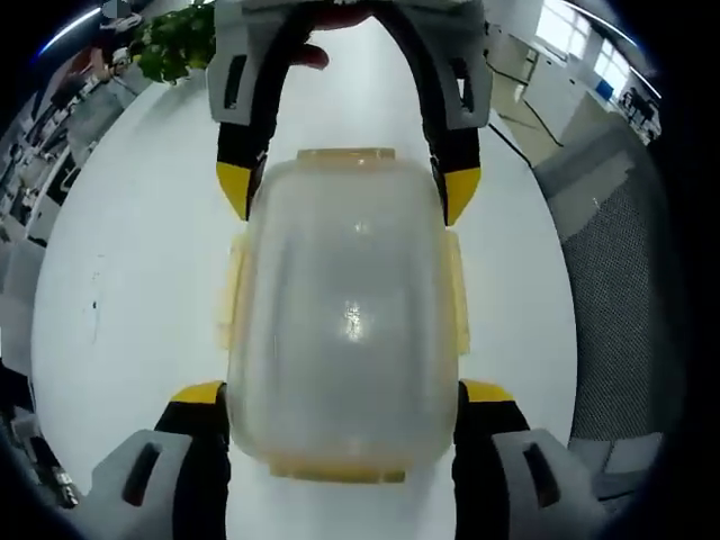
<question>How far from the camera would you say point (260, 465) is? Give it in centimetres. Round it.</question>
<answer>14 cm</answer>
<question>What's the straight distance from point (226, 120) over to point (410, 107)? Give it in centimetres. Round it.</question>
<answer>27 cm</answer>
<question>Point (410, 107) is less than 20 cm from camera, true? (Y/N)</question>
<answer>N</answer>
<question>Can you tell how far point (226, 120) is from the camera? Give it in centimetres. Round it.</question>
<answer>8 cm</answer>
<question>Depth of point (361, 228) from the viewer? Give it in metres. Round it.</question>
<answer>0.12 m</answer>
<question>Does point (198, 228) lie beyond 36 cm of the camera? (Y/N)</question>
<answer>N</answer>
